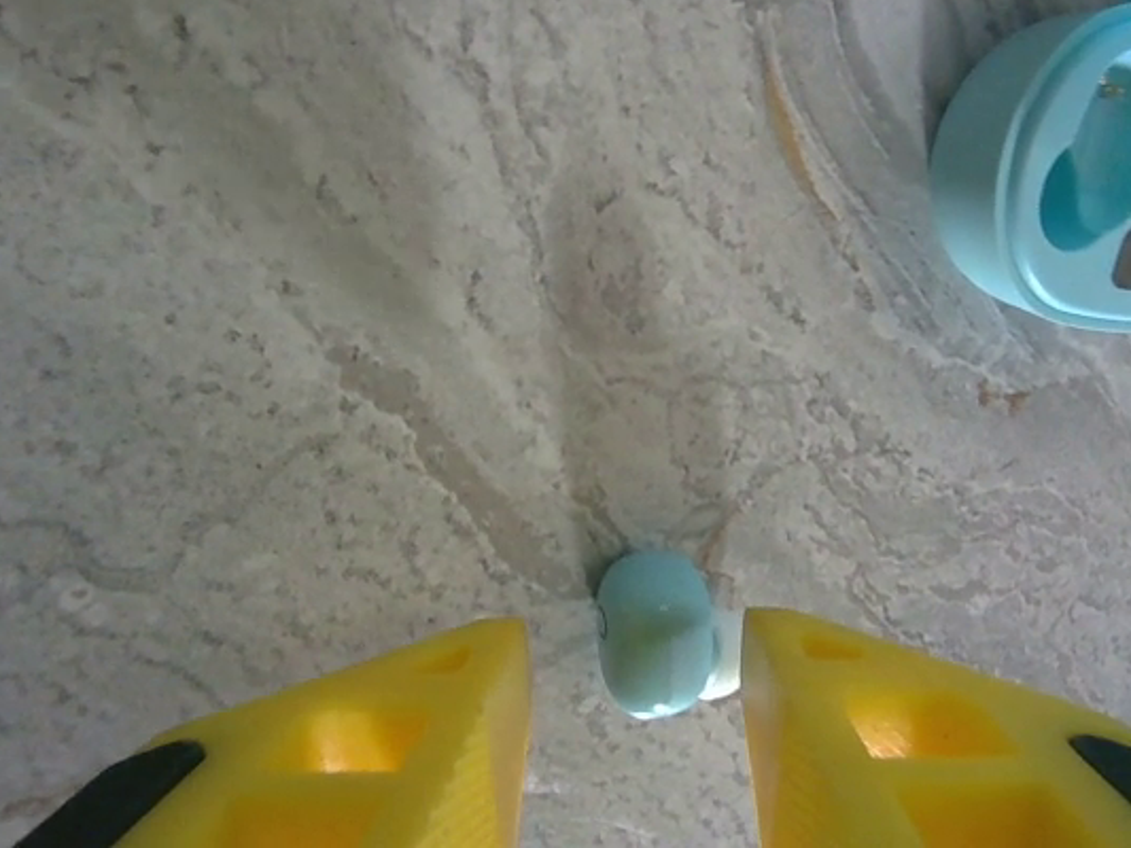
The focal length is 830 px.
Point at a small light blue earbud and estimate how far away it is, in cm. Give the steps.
Location: (656, 628)
Edge pixels: (664, 550), (676, 713)
Size in pixels = sqrt((676 - 664)^2 + (713 - 550)^2) = 163 px
Actual size: about 2.0 cm
Depth = focal length * actual size / size in pixels = 830 * 2.0 / 163 = 10.2 cm
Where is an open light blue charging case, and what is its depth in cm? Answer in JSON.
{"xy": [1127, 170], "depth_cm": 10.5}
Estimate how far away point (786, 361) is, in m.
0.112
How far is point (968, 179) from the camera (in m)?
0.102
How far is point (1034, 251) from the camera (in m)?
0.100
